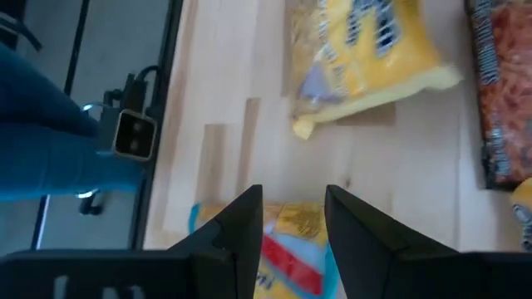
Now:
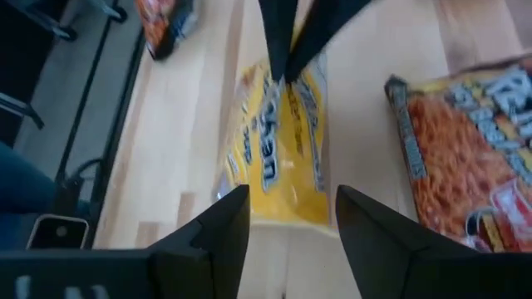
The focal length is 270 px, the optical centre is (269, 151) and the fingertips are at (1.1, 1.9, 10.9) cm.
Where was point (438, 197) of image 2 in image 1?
[507, 98]
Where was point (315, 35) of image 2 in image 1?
out of view
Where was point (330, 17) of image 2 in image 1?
out of view
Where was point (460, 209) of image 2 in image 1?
[527, 108]
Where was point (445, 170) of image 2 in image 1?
[521, 74]
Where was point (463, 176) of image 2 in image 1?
out of view
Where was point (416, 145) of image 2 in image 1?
[493, 53]
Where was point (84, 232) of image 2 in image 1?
[153, 134]
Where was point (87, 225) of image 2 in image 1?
[155, 126]
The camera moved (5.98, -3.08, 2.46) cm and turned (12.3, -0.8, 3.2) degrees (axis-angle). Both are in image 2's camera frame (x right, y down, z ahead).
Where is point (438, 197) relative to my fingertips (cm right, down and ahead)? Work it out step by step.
Match in image 1: (507, 98)
Lens distortion: small
With the camera's turn undone = (507, 98) rotated by (-12.3, 0.8, -3.2) degrees = (506, 143)
Disparity in x = 506 - 438 = 68 px
Pixels from centre = 506 - 269 = 237 px
Depth = (focal length × move right - pixels from centre × move ahead) / disparity = (270 × 5.98 - 237 × 2.46) / 68 = (1614.6 - 583.02) / 68 = 1031.58 / 68 = 15.2 cm
Right of the camera ≈ 9.7 cm
Down from the camera ≈ 2.6 cm
Offset = (right, down, depth) - fingertips = (9.7, 2.6, 15.2) - (1.1, 1.9, 10.9) = (8.6, 0.7, 4.3) cm
Between the fingers? no
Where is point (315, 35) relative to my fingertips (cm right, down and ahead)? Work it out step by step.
Match in image 1: out of view, so can't triangulate
Estimated depth ≈ 11.2 cm
Right of the camera = (x - centre x) × depth / focal length = (315 - 269) × 11.2 / 270 = 1.9 cm
Down from the camera = (y - centre y) × depth / focal length = (35 - 151) × 11.2 / 270 = -4.8 cm
Offset = (right, down, depth) - fingertips = (1.9, -4.8, 11.2) - (1.1, 1.9, 10.9) = (0.8, -6.7, 0.3) cm
Between the fingers? no
